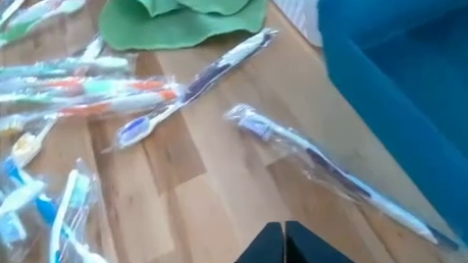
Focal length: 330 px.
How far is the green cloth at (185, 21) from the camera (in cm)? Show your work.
True size ≈ 17.6 cm
Endpoints: (99, 21), (262, 21)
Size in the image = 262 − 99 = 163 px
Distance from the camera = focal length × true size ÷ size in the image = 330 × 17.6 ÷ 163 = 35.6 cm
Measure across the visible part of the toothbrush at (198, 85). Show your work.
True size ≈ 20.5 cm
Endpoints: (105, 152), (277, 30)
Size in the image = √((277 − 105)² + (152 − 30)²) = 211 px
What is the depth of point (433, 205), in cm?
22.4
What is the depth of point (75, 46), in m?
0.375
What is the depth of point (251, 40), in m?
0.329
